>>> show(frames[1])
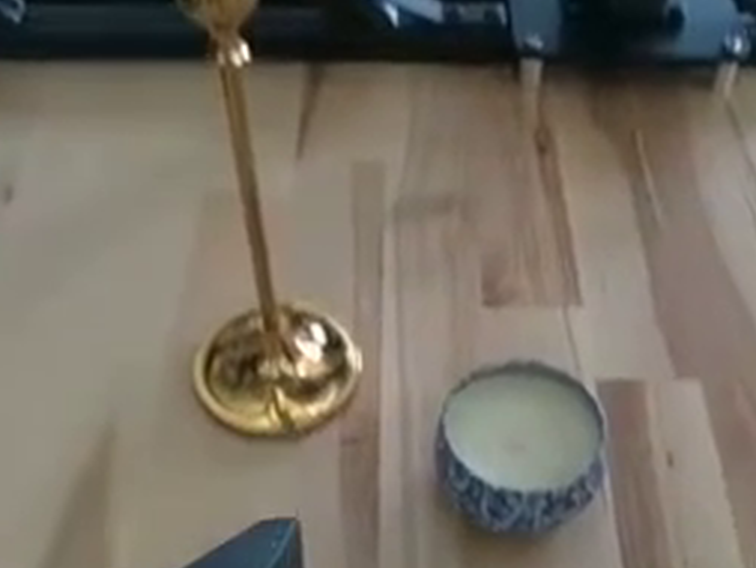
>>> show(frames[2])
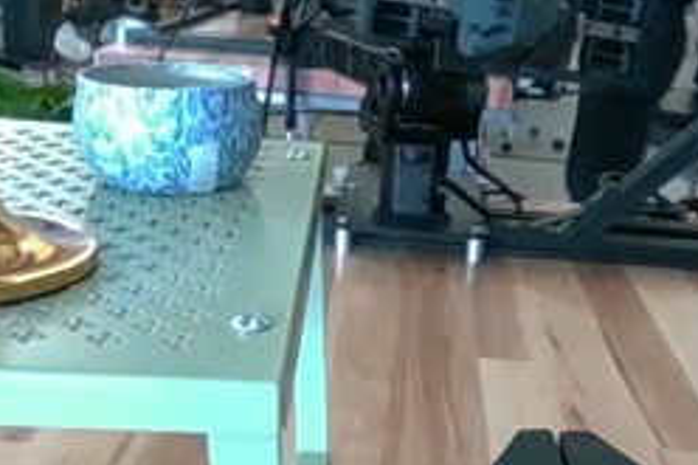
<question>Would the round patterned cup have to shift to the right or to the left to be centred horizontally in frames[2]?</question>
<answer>right</answer>
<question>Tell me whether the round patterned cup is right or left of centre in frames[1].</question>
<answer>right</answer>
